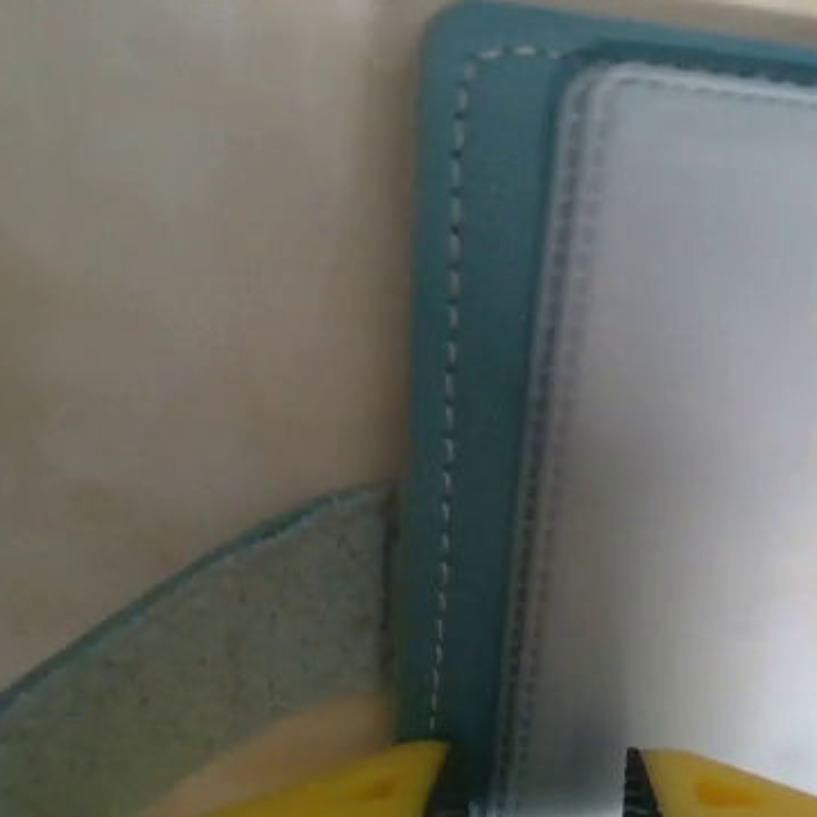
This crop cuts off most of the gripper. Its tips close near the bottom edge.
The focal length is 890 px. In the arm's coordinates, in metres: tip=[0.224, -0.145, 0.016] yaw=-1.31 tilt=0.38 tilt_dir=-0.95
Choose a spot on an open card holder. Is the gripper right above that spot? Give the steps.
Open card holder: pixel (781, 460)
Going straight down, the gripper lands at: (547, 789)
Error right in the picture ~ 0.023 m
Error up in the picture ~ 0.034 m
Picture right, in the arm's axes = (cos(yaw), sin(yaw)) = (cos(-1.31), sin(-1.31)) = (0.258, -0.966)
Picture up, in the arm's axes = (-sin(yaw), cos(yaw)) = (0.966, 0.258)
Move = error right * picture right + error up * picture up = 0.023 * (0.258, -0.966) + 0.034 * (0.966, 0.258) = (0.039, -0.013) m
New position = tip + move = (0.224, -0.145) + (0.039, -0.013) = (0.263, -0.158) m
Distance to move = sqrt(0.039**2 + (-0.013)**2) = 0.041 m
Lined up (within 0.02 m)? 0.041 >= 0.02, so no
